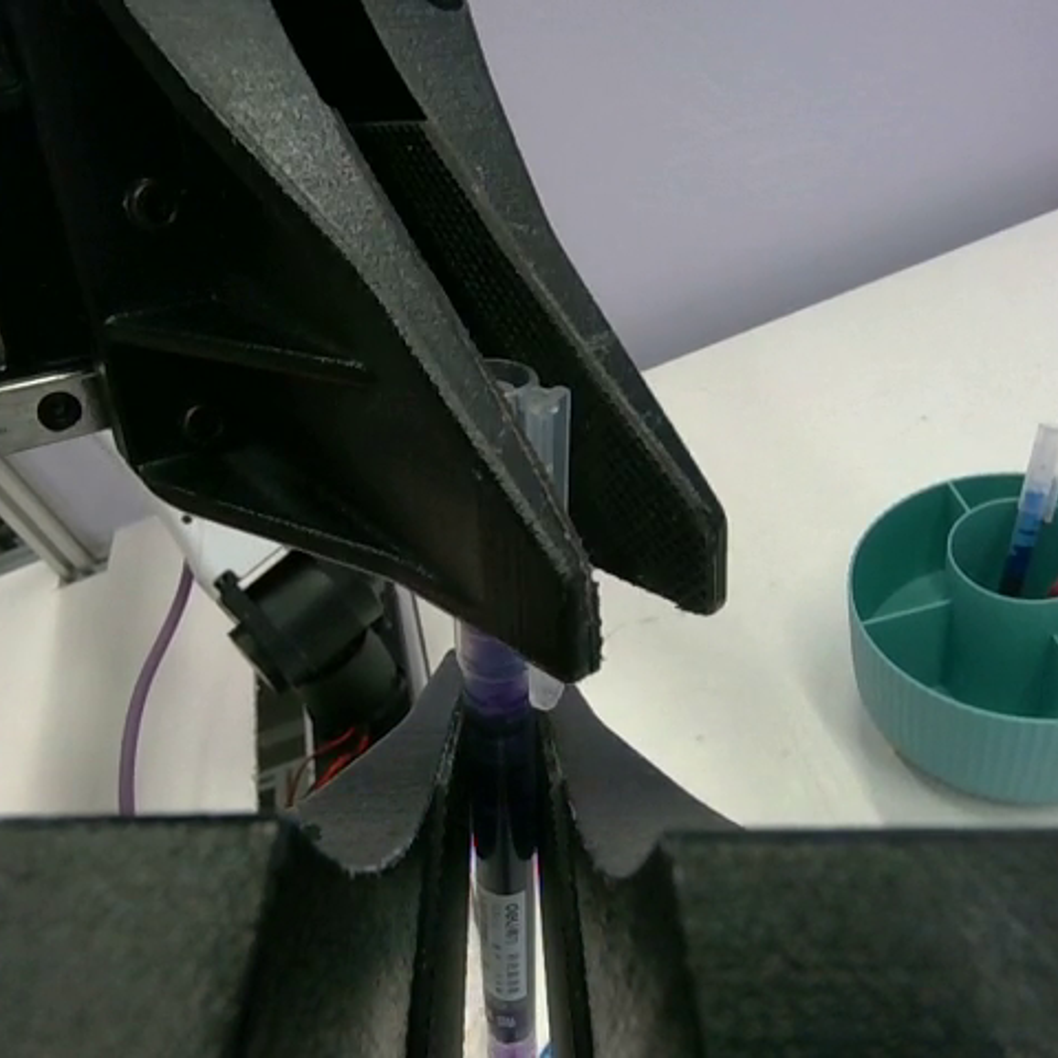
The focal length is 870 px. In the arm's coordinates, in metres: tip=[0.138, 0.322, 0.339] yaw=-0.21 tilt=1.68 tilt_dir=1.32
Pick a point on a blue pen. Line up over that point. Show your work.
Blue pen: pixel (1052, 450)
Going straight down, the gripper lands at: (505, 646)
Error right in the picture: about 0.193 m
Error up in the picture: about 0.201 m
Picture right, in the arm's axes = (cos(yaw), sin(yaw)) = (cos(-0.21), sin(-0.21)) = (0.978, -0.208)
Picture up, in the arm's axes = (-sin(yaw), cos(yaw)) = (0.208, 0.978)
Move = error right * picture right + error up * picture up = 0.193 * (0.978, -0.208) + 0.201 * (0.208, 0.978) = (0.231, 0.156) m
Goal = tip + move = (0.138, 0.322) + (0.231, 0.156) = (0.369, 0.478) m
Length of the move = sqrt(0.231^2 + 0.156^2) = 0.279 m
Lined up before the move (within 0.02 m)? 0.279 >= 0.02, so no
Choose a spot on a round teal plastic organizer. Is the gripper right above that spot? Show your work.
Round teal plastic organizer: pixel (1028, 699)
Going straight down, the gripper lands at: (505, 646)
Error right in the picture: about 0.171 m
Error up in the picture: about 0.144 m (measured in the arm's xy plane; from this camera angle, the point appears below the landing spot)
Picture right, in the arm's axes = (cos(yaw), sin(yaw)) = (cos(-0.21), sin(-0.21)) = (0.978, -0.208)
Picture up, in the arm's axes = (-sin(yaw), cos(yaw)) = (0.208, 0.978)
Move = error right * picture right + error up * picture up = 0.171 * (0.978, -0.208) + 0.144 * (0.208, 0.978) = (0.197, 0.105) m
Goal = tip + move = (0.138, 0.322) + (0.197, 0.105) = (0.335, 0.427) m
Length of the move = sqrt(0.197^2 + 0.105^2) = 0.223 m
Lined up (within 0.02 m)? 0.223 >= 0.02, so no
